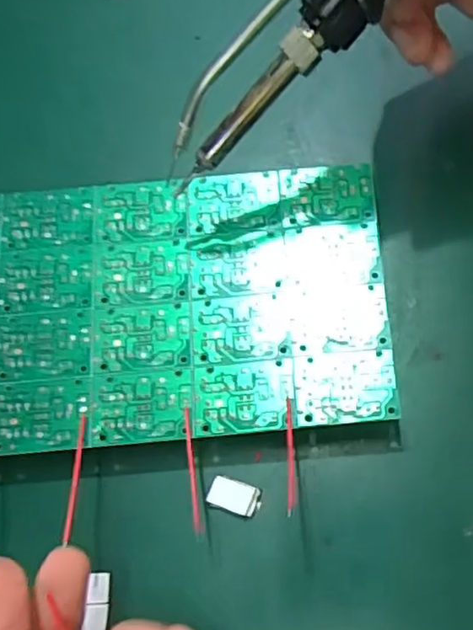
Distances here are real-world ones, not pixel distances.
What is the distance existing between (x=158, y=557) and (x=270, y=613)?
0.043m

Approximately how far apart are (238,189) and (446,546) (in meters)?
0.152

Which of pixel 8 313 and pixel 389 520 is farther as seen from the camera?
pixel 8 313

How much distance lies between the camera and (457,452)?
20.3cm

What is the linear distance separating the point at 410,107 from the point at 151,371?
15.6 cm

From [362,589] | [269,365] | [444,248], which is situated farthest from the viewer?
[444,248]

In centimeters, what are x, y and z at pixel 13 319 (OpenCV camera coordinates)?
(-7.8, 0.4, 24.0)

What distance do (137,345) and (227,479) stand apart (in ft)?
0.187

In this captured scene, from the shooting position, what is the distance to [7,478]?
0.750ft

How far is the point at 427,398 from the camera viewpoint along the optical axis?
21.4 centimetres

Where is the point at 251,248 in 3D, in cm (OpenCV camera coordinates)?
(0.7, -2.3, 23.6)

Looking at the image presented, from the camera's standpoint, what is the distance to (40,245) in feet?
0.822

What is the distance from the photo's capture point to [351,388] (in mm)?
205

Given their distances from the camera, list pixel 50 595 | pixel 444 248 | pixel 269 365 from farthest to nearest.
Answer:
pixel 444 248 → pixel 269 365 → pixel 50 595

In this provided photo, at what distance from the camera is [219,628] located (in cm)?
18.9

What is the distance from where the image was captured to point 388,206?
252 mm

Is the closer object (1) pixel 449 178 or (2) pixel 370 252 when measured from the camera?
(2) pixel 370 252

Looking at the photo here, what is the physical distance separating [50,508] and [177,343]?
0.073 meters

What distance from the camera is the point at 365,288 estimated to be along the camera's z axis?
0.221 m

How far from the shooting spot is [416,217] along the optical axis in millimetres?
248

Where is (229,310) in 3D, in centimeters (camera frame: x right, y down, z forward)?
(-0.2, -0.1, 22.6)

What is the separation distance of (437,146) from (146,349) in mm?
147

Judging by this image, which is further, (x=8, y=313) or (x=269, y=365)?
(x=8, y=313)
